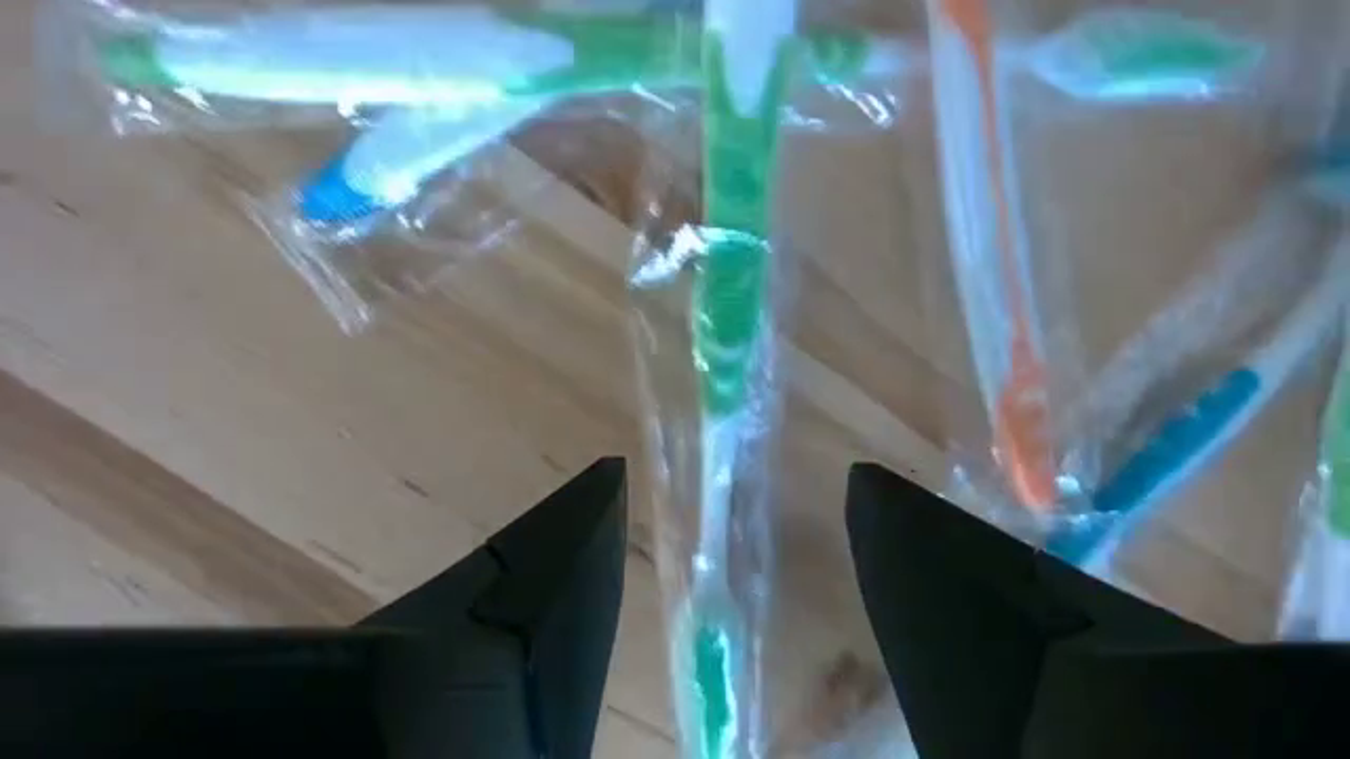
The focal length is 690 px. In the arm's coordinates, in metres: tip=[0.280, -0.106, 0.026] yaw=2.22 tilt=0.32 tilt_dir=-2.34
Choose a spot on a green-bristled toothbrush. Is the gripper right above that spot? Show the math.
Green-bristled toothbrush: at (739, 127)
Going straight down, the gripper lands at: (738, 483)
Gap right in the picture ≈ 0.000 m
Gap up in the picture ≈ 0.064 m
Picture right, in the arm's axes = (cos(yaw), sin(yaw)) = (cos(2.22), sin(2.22)) = (-0.605, 0.797)
Picture up, in the arm's axes = (-sin(yaw), cos(yaw)) = (-0.797, -0.605)
Move = gap right × picture right + gap up × picture up = 0.000 × (-0.605, 0.797) + 0.064 × (-0.797, -0.605) = (-0.051, -0.039) m
Target = tip + move = (0.280, -0.106) + (-0.051, -0.039) = (0.229, -0.145) m
Distance to move = √((-0.051)² + (-0.039)²) = 0.064 m
Lined up (within 0.02 m)? 0.064 ≥ 0.02, so no
